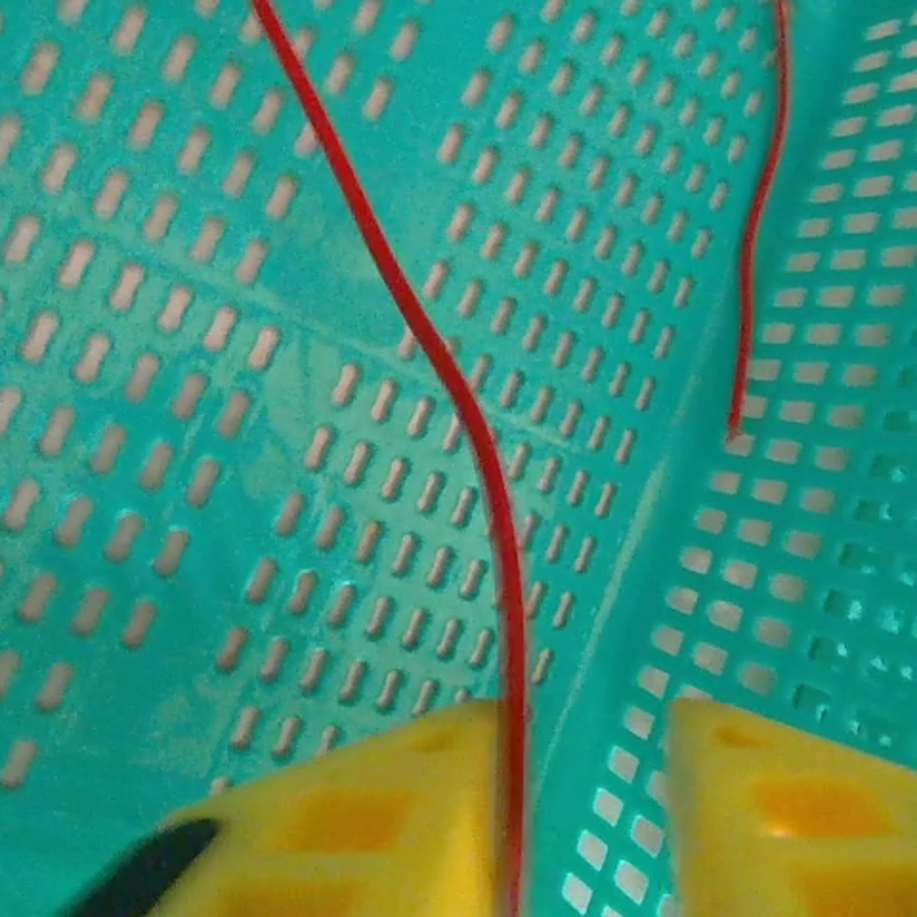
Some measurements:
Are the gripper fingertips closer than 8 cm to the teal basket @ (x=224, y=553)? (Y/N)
N
